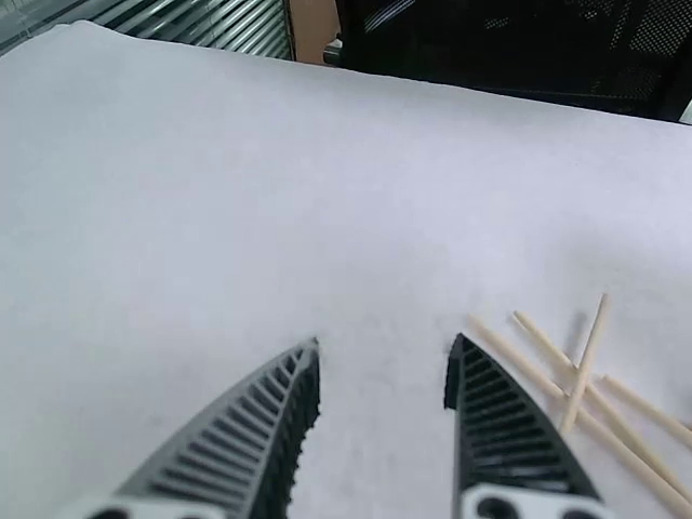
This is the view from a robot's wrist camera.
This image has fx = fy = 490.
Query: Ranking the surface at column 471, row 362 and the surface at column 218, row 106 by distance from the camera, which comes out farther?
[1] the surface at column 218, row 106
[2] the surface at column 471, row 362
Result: [1] the surface at column 218, row 106
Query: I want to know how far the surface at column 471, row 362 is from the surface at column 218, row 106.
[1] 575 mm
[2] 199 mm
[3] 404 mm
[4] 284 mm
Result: [4] 284 mm
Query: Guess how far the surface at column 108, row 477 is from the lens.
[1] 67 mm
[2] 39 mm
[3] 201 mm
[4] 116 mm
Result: [3] 201 mm
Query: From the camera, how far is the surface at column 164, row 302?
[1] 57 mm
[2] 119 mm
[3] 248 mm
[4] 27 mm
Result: [3] 248 mm
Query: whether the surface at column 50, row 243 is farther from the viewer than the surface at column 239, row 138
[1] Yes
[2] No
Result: [2] No
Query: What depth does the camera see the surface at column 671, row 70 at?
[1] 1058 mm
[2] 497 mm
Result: [2] 497 mm
